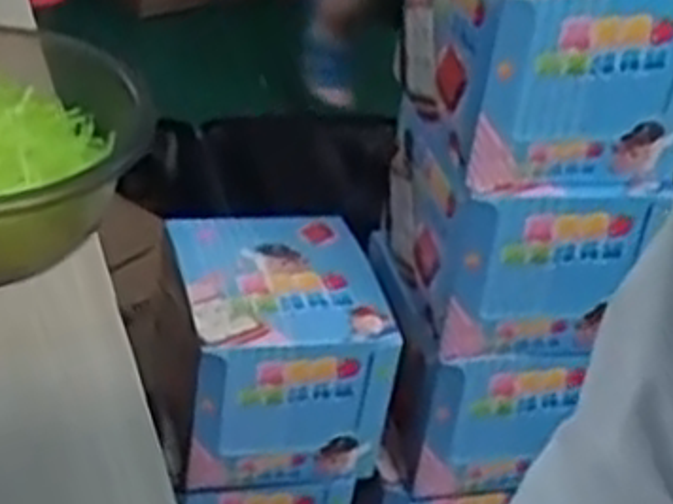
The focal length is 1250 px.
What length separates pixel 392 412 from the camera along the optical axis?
3.109 ft

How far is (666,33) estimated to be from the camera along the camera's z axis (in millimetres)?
824

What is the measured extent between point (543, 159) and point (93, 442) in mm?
383

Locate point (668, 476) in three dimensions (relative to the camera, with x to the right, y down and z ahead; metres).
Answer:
(0.089, 0.061, 0.352)

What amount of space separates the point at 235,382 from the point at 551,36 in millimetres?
314

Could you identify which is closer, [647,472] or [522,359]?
[647,472]

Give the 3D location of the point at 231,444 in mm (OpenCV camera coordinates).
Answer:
(-77, 141, 912)

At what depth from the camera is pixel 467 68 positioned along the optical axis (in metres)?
0.836

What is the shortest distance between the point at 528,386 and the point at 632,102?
0.727 ft

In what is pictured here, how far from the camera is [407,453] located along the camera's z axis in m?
0.964

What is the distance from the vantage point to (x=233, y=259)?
37.77 inches

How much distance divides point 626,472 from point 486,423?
57.9cm

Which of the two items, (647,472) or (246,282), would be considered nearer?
(647,472)

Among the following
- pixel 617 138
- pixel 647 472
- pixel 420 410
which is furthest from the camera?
pixel 420 410

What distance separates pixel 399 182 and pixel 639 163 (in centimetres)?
19.1

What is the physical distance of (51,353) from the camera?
0.638 meters

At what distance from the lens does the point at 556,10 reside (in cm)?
79.5

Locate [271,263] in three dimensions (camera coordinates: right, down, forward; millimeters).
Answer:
(-50, 9, 959)

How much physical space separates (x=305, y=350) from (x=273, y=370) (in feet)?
0.089

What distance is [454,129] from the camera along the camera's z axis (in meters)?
0.848

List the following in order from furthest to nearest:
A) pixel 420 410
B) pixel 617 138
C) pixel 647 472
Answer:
1. pixel 420 410
2. pixel 617 138
3. pixel 647 472

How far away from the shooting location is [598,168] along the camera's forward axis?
0.857 metres
